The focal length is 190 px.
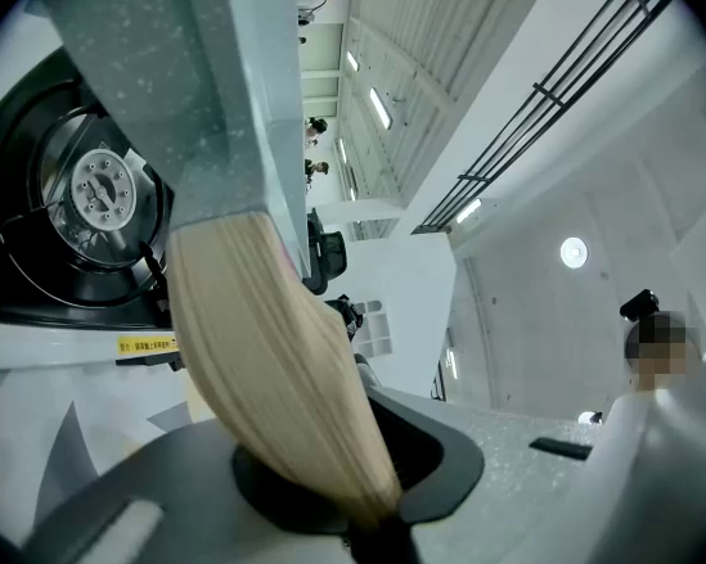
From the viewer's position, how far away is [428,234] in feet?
12.274

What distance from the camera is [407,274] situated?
3.441 m

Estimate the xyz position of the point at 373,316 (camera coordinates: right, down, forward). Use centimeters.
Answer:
(33.6, 56.8, 313.1)

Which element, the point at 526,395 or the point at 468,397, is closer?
the point at 526,395

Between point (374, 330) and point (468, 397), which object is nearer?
point (374, 330)

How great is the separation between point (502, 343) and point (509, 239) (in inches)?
107.68

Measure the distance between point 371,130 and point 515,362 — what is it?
256.88 inches

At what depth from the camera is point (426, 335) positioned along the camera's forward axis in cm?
324.3

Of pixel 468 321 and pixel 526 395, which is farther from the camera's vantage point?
pixel 468 321

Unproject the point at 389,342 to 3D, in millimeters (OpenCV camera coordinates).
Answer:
(595, 999, 3084)

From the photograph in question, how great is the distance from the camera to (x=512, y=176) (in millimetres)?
2441

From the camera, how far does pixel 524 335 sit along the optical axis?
364.3 centimetres

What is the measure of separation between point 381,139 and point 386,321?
359.6 cm

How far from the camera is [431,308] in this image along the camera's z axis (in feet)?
11.086

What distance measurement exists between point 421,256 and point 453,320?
150.55 inches

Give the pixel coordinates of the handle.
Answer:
[269,355]

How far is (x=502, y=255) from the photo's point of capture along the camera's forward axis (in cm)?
420.1

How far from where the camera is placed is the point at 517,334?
3.832 meters
